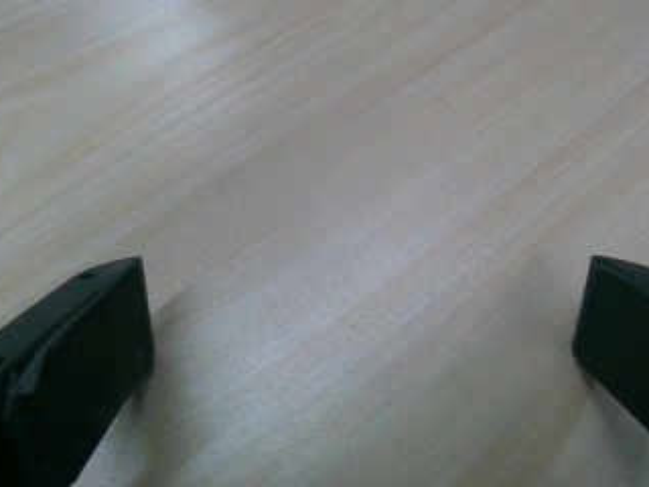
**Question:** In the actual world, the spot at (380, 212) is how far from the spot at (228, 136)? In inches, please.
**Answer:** Around 1.9 in.

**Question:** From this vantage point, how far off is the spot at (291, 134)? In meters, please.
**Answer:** Around 0.125 m.

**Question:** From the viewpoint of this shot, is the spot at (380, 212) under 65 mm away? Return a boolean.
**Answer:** False

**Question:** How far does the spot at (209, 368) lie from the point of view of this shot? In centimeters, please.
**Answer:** Around 9.5 cm.

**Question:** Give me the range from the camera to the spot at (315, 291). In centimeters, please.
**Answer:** Around 10.4 cm.

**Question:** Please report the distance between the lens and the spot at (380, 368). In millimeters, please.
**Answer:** Around 96 mm.

